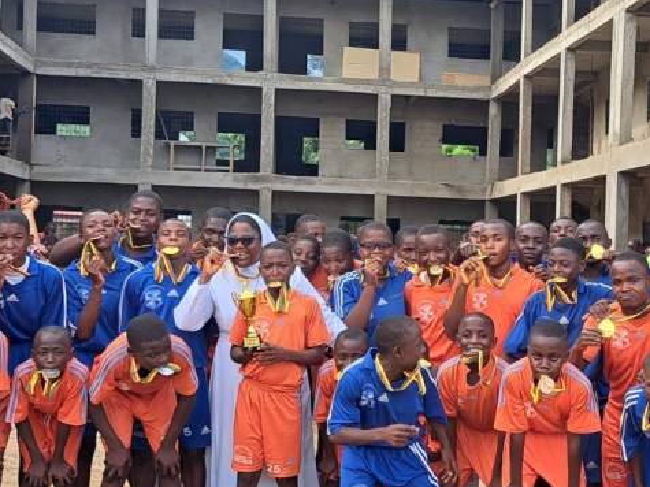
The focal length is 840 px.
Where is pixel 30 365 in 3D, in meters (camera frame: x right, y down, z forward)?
(-1.50, 0.62, 4.19)

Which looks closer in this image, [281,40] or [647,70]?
[647,70]

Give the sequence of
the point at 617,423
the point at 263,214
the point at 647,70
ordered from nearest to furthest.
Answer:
the point at 617,423 < the point at 647,70 < the point at 263,214

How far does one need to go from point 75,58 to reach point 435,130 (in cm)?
1022

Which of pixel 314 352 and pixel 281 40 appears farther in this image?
pixel 281 40

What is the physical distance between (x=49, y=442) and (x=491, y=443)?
7.50ft

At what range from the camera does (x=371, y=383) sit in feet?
13.1

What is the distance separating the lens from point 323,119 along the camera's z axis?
78.3 feet

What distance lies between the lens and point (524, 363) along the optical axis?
4.01 meters

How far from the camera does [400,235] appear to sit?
5.67 meters

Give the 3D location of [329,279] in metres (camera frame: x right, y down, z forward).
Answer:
(0.02, 0.24, 5.48)

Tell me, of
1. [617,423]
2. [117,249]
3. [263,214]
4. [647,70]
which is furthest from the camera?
[263,214]

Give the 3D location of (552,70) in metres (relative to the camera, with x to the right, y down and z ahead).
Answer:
(5.39, -4.12, 20.28)

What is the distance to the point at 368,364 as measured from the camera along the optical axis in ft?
13.1

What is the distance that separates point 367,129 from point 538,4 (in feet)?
19.1

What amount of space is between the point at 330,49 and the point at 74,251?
19.2 metres

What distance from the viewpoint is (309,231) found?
6030 millimetres

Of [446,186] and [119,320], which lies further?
[446,186]

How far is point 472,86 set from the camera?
76.5ft

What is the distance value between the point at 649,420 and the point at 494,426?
73 centimetres

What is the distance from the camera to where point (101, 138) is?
22.9 metres

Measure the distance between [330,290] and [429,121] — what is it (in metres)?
19.6

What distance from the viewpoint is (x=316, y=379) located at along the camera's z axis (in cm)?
492
